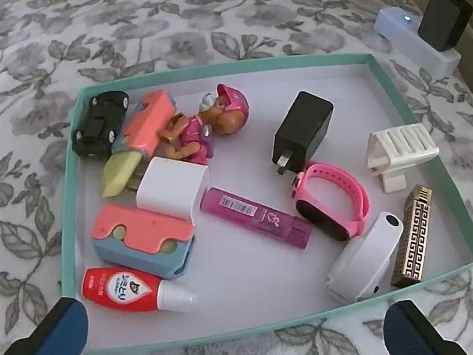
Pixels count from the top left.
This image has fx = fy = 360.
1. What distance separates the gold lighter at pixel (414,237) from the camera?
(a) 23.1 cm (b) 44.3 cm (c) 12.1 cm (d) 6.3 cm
a
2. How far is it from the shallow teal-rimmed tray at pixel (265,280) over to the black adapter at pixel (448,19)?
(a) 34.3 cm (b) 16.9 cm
a
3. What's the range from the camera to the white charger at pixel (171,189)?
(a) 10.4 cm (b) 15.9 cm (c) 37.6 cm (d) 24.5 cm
d
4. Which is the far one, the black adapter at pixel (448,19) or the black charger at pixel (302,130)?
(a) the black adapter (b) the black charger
a
